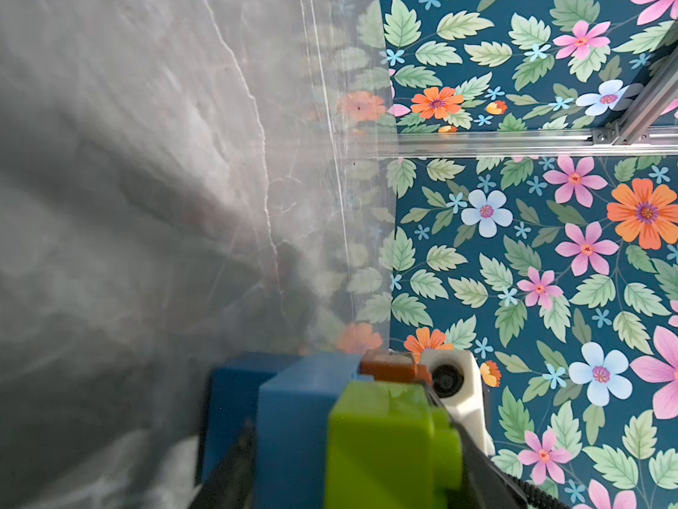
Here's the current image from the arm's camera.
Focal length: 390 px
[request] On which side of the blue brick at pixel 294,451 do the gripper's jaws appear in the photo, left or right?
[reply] right
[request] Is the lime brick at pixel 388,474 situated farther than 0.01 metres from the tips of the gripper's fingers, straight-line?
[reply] Yes
